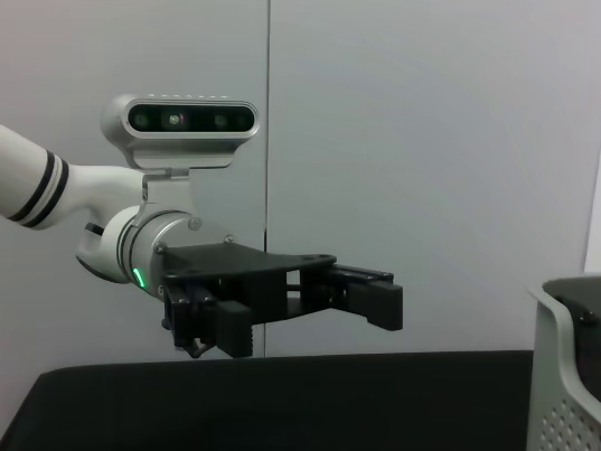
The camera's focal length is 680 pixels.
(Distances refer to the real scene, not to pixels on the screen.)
Work out how far the spot at (245, 448) is from the spot at (174, 82). 37.5 centimeters
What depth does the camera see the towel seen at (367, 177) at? I'd need a view that shows the towel, and this one doesn't.
depth of the spot at (347, 96) The depth is 75.6 centimeters.
Straight-line distance, the tablecloth seen at (264, 433) to the spot at (88, 36)? Looks like 42.9 centimeters.
